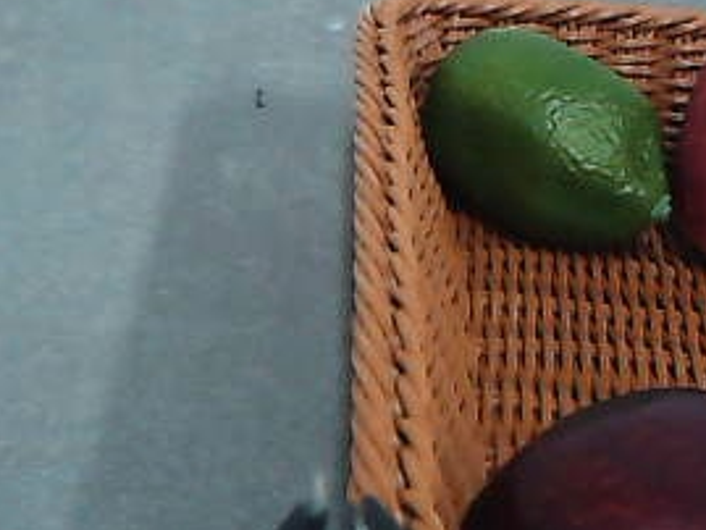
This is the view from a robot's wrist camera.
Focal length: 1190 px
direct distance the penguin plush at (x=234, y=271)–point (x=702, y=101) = no penguin plush in this image
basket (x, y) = (x=526, y=345)
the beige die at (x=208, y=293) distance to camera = beige die not visible
